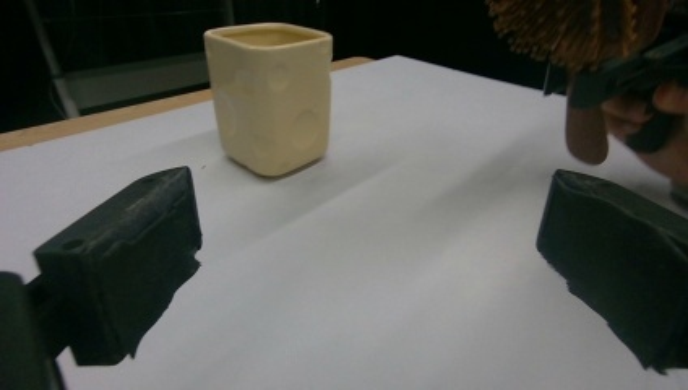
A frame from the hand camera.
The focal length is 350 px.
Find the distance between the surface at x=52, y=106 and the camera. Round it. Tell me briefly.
Approximately 55 inches.
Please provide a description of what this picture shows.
Between two dark gripper fingers, a cream-coloured cup with rounded dimples stands on a white surface, while a brush with brown bristles and part of a hand appear at the upper right.
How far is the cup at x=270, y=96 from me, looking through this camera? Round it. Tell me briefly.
About 10 inches from the camera.
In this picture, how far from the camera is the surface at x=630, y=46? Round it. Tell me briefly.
About 7 inches.
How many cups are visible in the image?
One cup
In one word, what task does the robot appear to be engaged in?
Grasping
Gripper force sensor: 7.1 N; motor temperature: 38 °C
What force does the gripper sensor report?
The gripper force sensor reports 7.1 N.
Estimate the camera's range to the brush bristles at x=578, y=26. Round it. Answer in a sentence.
It's roughly 7 inches from the lens.
